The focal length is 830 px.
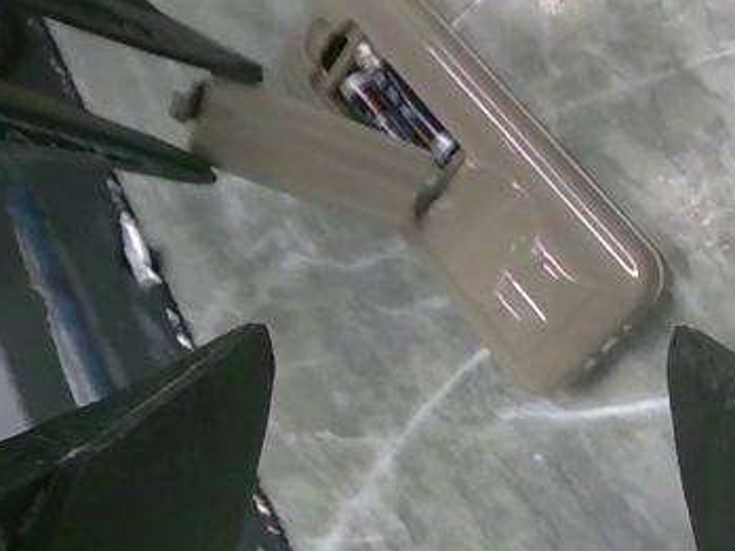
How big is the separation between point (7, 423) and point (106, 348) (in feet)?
0.29

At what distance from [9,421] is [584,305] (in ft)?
1.02

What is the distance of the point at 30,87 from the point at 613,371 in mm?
293

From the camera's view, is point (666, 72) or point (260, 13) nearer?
point (666, 72)

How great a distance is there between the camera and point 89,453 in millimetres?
95

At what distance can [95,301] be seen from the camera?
36.1 centimetres

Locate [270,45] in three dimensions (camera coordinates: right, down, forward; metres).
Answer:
(-0.032, -0.077, 0.282)

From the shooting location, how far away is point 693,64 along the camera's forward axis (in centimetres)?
18.5

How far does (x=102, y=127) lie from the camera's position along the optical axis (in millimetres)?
192

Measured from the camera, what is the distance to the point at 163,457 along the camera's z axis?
4.34 inches

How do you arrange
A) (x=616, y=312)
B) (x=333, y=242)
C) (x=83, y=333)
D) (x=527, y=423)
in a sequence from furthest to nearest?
(x=83, y=333)
(x=333, y=242)
(x=527, y=423)
(x=616, y=312)

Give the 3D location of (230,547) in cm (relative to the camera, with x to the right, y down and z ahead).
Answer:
(-2.1, 4.3, 13.6)

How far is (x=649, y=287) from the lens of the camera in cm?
18.6

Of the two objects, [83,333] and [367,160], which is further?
[83,333]

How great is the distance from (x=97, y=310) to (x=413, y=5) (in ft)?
0.67

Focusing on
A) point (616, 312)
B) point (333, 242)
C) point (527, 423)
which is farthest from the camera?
point (333, 242)

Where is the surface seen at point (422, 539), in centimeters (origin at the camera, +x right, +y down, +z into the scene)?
(1.7, 8.0, 25.4)

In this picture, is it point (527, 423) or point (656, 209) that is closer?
point (656, 209)

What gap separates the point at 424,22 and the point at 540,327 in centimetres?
8.6

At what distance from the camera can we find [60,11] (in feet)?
0.57

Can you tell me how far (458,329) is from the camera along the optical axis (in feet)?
0.78

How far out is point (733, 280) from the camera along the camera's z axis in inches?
7.21

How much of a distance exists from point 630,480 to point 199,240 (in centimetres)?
18.1
